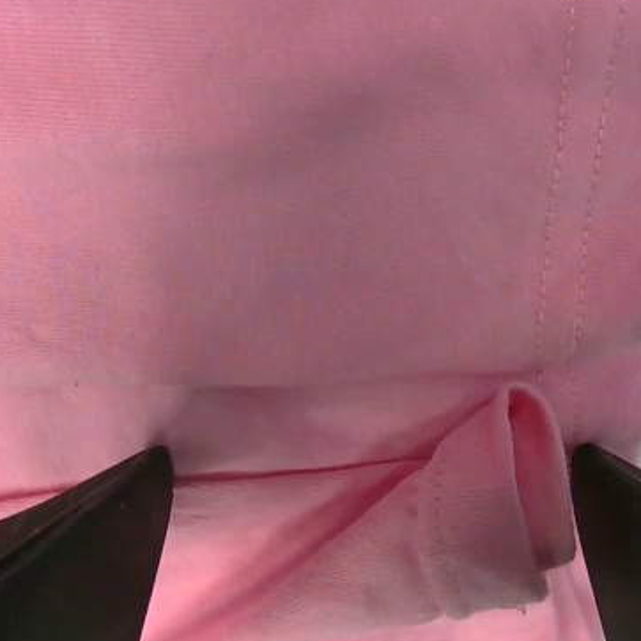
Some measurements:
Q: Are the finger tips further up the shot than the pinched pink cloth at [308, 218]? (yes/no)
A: No
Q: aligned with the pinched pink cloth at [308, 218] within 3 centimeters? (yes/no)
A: No
